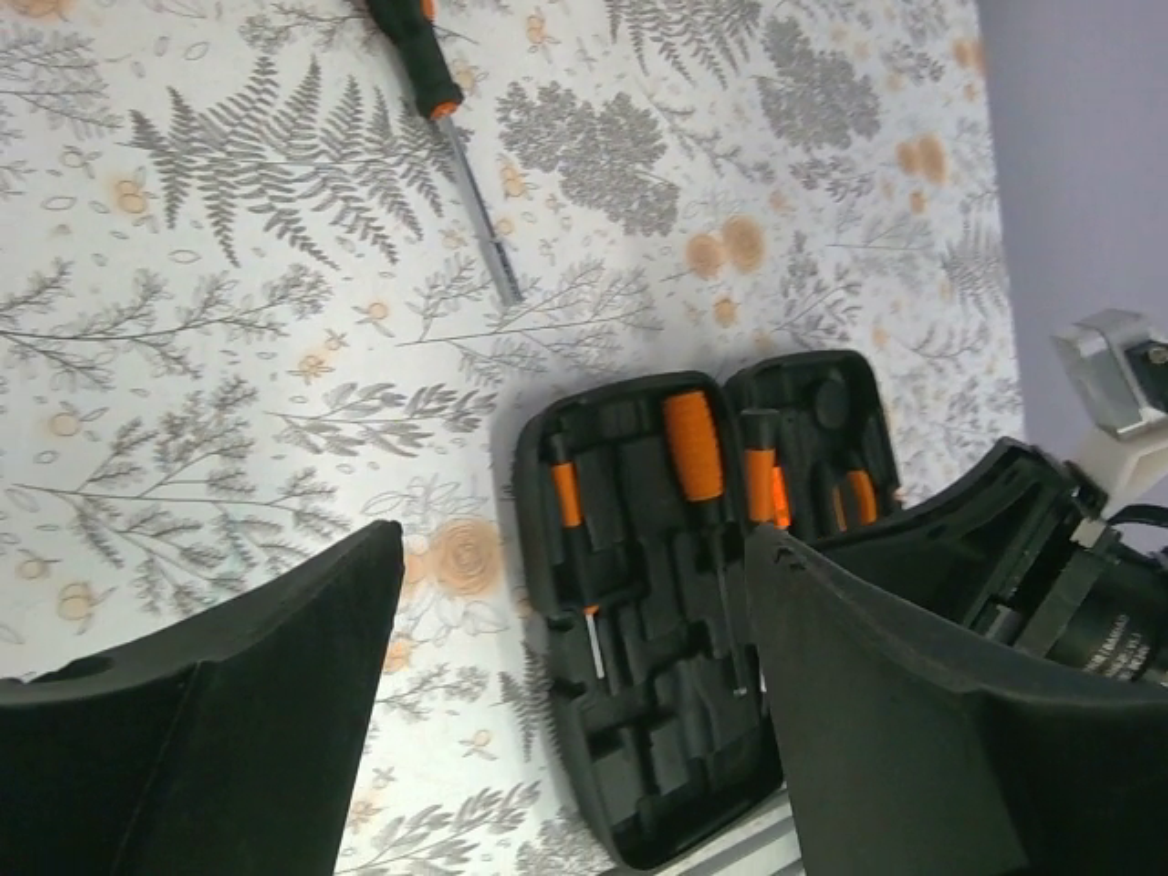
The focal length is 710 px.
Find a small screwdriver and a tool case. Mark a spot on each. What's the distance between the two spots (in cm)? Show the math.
Small screwdriver: pixel (690, 433), depth ~ 40.5 cm
Tool case: pixel (634, 506), depth ~ 38.4 cm
Difference across the image ~ 5.2 cm
Depth difference = 40.5 - 38.4 = 2.1 cm
Straight-line distance = sqrt(difference across the image**2 + depth difference**2) = sqrt(5.2**2 + 2.1**2) = 5.6 cm
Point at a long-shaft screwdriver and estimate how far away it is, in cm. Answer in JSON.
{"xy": [435, 108], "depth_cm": 34.9}
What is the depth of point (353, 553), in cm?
12.1
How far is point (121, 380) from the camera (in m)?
0.278
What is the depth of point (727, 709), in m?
0.422
